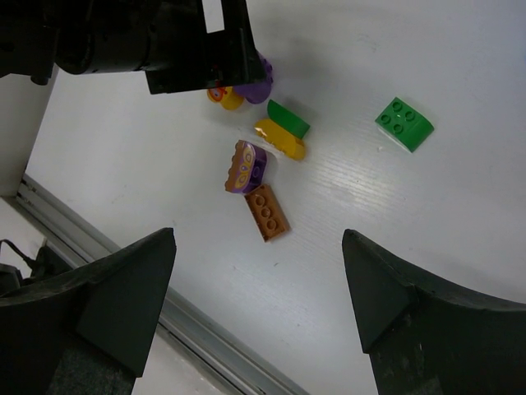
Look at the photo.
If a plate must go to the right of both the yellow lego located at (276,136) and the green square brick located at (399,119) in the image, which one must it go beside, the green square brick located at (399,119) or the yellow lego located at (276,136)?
the green square brick
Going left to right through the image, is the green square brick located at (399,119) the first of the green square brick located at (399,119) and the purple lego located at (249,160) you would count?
no
